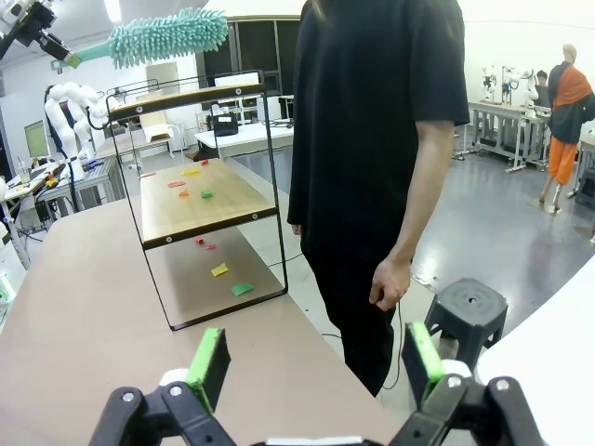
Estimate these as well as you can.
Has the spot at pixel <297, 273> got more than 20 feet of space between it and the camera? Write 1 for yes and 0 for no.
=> 0
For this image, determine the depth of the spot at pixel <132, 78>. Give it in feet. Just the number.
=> 16.7
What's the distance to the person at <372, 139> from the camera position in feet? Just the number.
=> 1.7
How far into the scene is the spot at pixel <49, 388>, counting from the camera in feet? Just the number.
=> 1.2
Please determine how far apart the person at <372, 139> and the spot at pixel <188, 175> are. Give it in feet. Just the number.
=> 1.3
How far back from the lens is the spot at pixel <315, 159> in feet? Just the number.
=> 2.0
